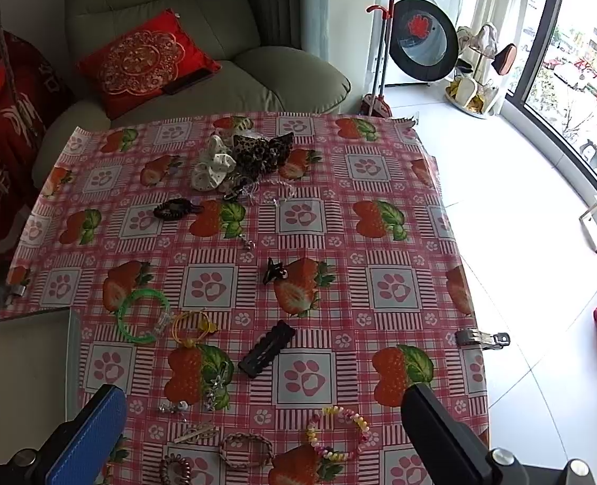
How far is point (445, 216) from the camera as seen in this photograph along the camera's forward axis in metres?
0.53

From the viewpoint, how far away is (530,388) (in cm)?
90.7

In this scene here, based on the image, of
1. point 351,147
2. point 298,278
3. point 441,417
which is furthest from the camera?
point 351,147

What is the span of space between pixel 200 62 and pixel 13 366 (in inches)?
42.03

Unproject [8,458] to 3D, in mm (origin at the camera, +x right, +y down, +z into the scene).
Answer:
(-409, 290, 241)

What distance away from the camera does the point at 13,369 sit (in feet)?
1.05

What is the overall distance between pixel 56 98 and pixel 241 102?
1.12m

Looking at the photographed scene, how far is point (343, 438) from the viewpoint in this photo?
32.2cm

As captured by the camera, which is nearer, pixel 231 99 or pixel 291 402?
pixel 291 402

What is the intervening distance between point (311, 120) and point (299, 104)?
245 millimetres

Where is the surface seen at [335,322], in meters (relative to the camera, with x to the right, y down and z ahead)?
(0.048, 0.101, 0.407)

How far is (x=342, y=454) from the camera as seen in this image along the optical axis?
310 mm

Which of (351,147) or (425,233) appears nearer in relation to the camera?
(425,233)

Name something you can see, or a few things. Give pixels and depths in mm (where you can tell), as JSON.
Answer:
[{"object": "green bangle", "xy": [143, 316]}, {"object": "brown spiral tie", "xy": [174, 479]}, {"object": "braided bracelet", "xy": [246, 451]}, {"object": "black hair clip", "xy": [267, 350], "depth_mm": 376}, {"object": "colourful beaded bracelet", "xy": [337, 440]}, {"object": "empty white tray", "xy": [23, 358], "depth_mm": 335}]

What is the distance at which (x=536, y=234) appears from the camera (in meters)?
1.33

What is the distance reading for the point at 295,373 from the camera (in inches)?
14.33

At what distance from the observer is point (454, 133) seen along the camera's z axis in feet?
5.68

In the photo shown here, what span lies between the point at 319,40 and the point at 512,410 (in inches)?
59.81
